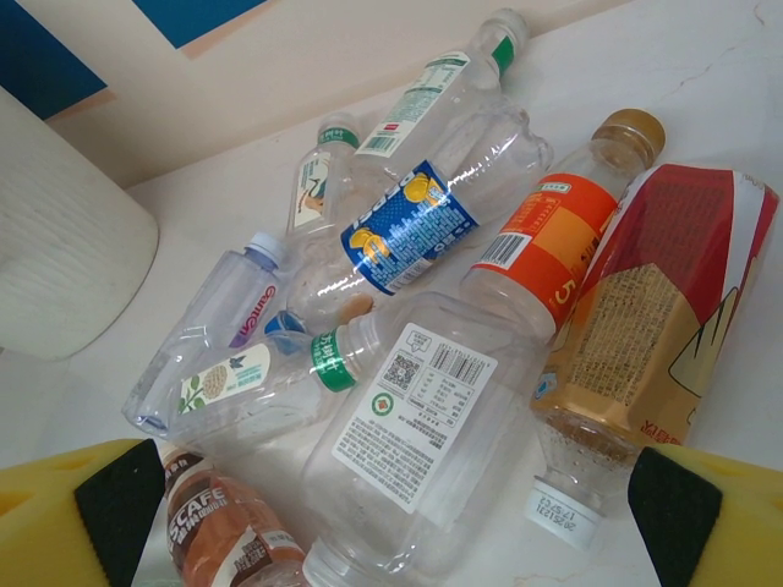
<question>Quick check: is the white label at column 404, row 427 within 30 cm of the fingertips on the gripper, as the crow flies? Write 1 for yes and 0 for no.</question>
<answer>1</answer>
<question>quick check: gripper to the left of the orange-label bottle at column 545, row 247? Write 1 for yes and 0 for no.</question>
<answer>1</answer>
<question>After the gripper moves 30 cm in its pointing direction, are the fingertips beyond the point level with the orange-label bottle? Write 1 for yes and 0 for no.</question>
<answer>1</answer>
<question>Assuming the orange-label bottle stays put, should the white label be carried down or up in the picture to reach it?</question>
<answer>up</answer>
